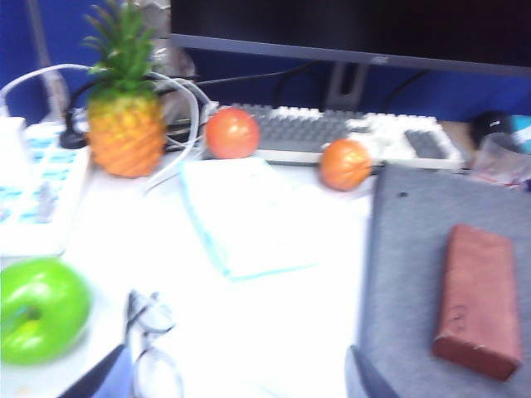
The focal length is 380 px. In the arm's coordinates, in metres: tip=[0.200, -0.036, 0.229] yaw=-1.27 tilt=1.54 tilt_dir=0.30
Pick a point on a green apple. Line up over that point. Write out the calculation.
Green apple: at (37, 307)
Where the gripper would land: below the image
Gap right in the image ≈ -0.157 m
Gap up in the image ≈ 0.137 m
Image right, in the arm's axes = (cos(yaw), sin(yaw)) = (cos(-1.27), sin(-1.27)) = (0.296, -0.955)
Image up, in the arm's axes = (-sin(yaw), cos(yaw)) = (0.955, 0.296)
Move = gap right × image right + gap up × image up = -0.157 × (0.296, -0.955) + 0.137 × (0.955, 0.296) = (0.084, 0.190) m
Goal = tip + move = (0.200, -0.036) + (0.084, 0.190) = (0.284, 0.154) m
Distance to move = √(0.084² + 0.190²) = 0.208 m
Lined up already (within 0.02 m)? 0.208 ≥ 0.02, so no
